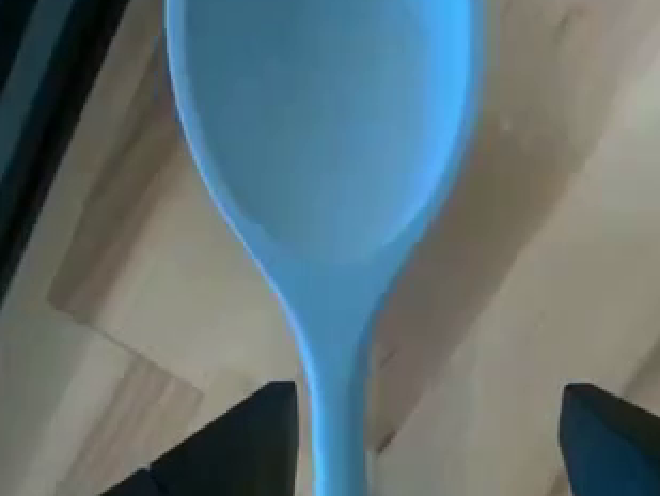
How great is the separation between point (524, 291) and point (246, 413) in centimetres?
8.0

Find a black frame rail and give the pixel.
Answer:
[1, 178]

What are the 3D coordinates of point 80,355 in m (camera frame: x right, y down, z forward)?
(-0.060, 0.026, 0.169)

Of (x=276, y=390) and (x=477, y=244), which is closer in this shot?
(x=276, y=390)

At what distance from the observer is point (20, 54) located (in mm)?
138

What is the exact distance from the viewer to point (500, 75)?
0.139 m

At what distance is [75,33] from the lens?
140mm

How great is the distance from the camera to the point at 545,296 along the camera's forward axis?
148 mm

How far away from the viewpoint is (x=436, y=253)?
0.149 metres

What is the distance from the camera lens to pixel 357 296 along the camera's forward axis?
0.451ft

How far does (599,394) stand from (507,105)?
6.5 centimetres

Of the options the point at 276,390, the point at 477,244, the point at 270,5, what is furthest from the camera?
the point at 477,244

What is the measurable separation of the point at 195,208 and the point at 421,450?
0.077 meters

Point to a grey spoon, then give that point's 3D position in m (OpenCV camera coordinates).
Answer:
[319, 93], at (-0.002, -0.028, 0.130)

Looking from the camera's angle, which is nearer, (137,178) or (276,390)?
(276,390)

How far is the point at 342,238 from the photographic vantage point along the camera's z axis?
0.444 ft

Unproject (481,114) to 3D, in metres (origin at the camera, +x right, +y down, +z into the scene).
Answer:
(0.031, -0.027, 0.141)

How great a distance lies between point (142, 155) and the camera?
6.06 inches

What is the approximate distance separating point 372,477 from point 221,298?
0.186 feet
